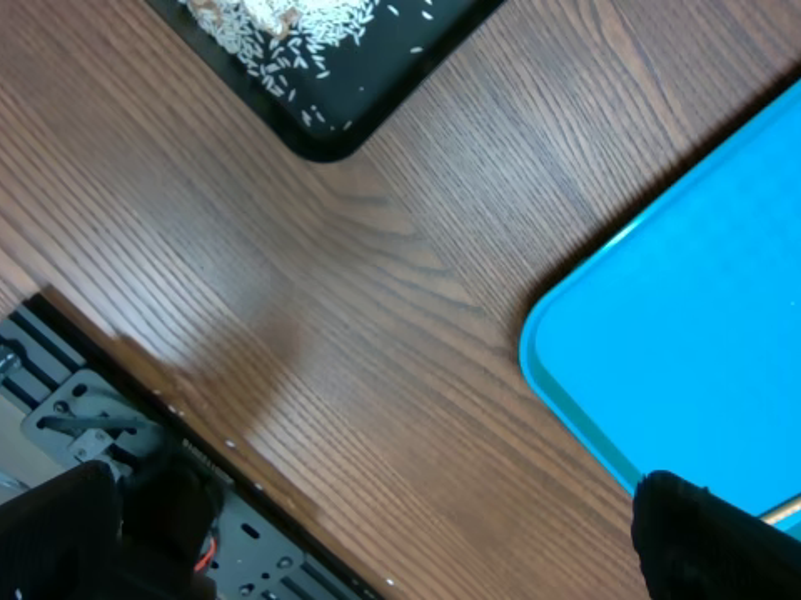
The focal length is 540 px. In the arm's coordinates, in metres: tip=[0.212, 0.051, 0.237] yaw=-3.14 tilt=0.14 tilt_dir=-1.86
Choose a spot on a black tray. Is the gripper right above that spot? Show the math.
Black tray: at (374, 67)
Spot straight below the gripper: (361, 228)
Offset right in the picture ≈ 0.006 m
Offset up in the picture ≈ 0.091 m
Picture right, in the arm's axes = (cos(yaw), sin(yaw)) = (cos(-3.14), sin(-3.14)) = (-1.000, -0.002)
Picture up, in the arm's axes = (-sin(yaw), cos(yaw)) = (0.002, -1.000)
Move = offset right × picture right + offset up × picture up = 0.006 × (-1.000, -0.002) + 0.091 × (0.002, -1.000) = (-0.006, -0.091) m
Goal = tip + move = (0.212, 0.051) + (-0.006, -0.091) = (0.206, -0.040) m
Length of the move = √((-0.006)² + (-0.091)²) = 0.091 m
Lined up (within 0.02 m)? 0.091 ≥ 0.02, so no
